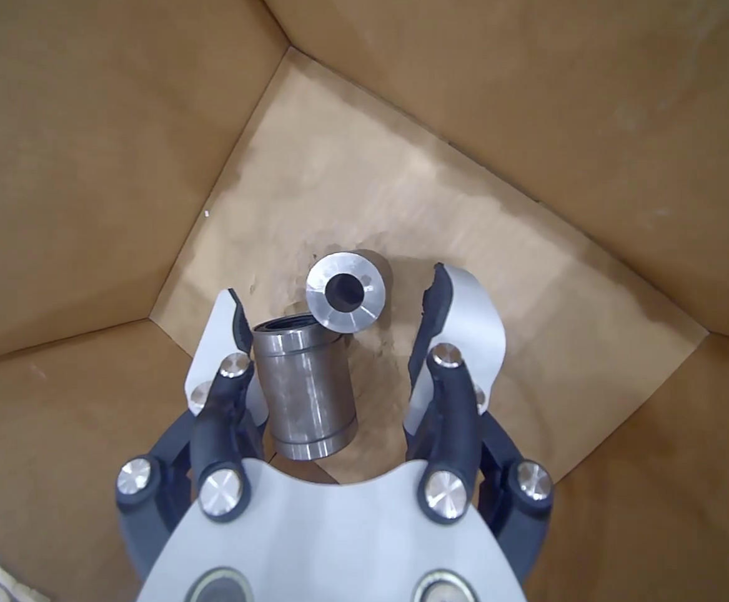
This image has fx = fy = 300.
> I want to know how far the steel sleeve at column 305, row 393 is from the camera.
approx. 0.147 m
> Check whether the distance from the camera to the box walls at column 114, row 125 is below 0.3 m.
yes
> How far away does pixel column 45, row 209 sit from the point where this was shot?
approx. 0.109 m
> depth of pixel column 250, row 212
approx. 0.188 m
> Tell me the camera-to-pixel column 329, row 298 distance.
approx. 0.137 m
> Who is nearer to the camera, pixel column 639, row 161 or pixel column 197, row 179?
pixel column 639, row 161
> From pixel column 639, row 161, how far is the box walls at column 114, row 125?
approx. 0.193 m
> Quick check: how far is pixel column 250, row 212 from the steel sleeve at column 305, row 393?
approx. 0.120 m
